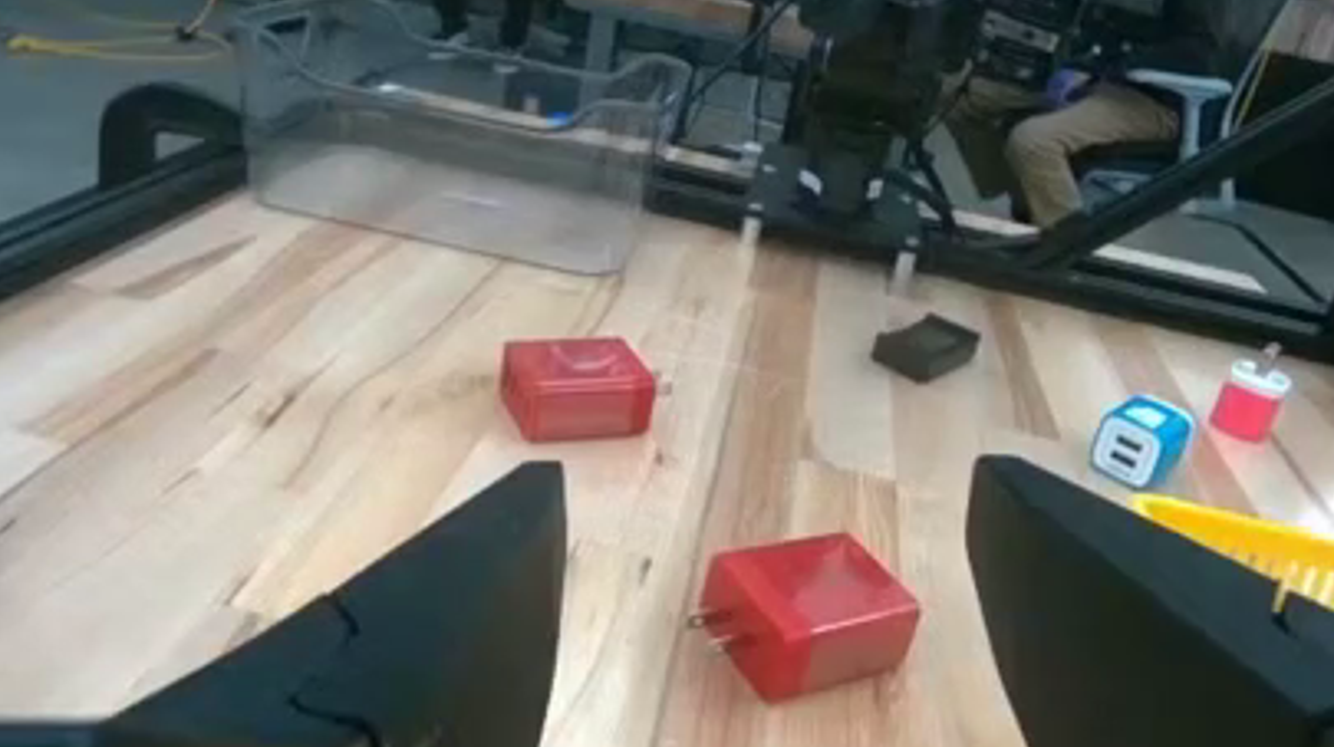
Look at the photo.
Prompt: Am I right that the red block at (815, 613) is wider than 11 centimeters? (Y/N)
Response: N.

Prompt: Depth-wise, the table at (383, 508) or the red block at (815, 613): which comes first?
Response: The red block.

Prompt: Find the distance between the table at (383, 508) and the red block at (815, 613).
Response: About 0.164 meters.

